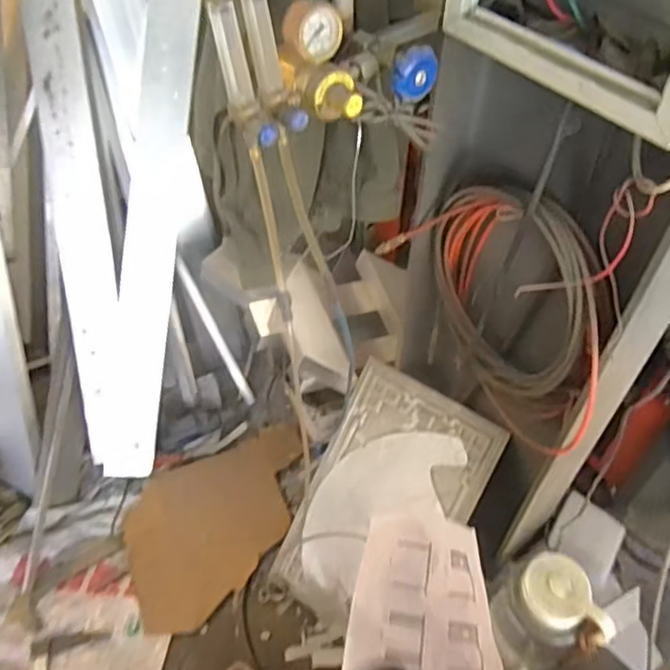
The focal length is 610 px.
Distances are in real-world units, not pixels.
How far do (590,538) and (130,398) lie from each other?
1169mm

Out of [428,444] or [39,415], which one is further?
[39,415]

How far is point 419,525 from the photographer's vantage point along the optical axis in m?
0.838

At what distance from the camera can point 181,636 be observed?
142.5 cm

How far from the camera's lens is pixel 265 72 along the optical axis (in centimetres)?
58.4

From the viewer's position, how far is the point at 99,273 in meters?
1.519

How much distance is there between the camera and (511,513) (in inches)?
50.57

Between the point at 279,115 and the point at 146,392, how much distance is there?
3.752 feet

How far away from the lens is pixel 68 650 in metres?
1.407

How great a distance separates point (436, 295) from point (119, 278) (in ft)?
2.683

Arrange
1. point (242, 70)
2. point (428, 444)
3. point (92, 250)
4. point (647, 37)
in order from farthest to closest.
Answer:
point (92, 250)
point (428, 444)
point (647, 37)
point (242, 70)

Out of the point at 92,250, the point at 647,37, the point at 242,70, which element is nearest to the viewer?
the point at 242,70

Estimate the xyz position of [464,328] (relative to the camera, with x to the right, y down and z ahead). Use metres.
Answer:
(0.248, -0.015, 1.148)

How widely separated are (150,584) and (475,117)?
1.244 metres

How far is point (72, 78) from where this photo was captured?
1.385m

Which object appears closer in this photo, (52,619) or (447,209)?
(447,209)

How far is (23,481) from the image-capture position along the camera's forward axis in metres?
1.526

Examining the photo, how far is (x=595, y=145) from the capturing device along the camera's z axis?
0.783 meters

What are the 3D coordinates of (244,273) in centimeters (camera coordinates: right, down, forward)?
(-13.7, -9.7, 93.0)

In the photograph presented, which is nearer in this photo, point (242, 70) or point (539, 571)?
point (242, 70)

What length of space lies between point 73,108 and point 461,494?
123.4 centimetres

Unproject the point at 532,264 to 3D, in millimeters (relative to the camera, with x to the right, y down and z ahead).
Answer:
(327, -117, 977)

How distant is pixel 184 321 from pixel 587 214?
1168 millimetres
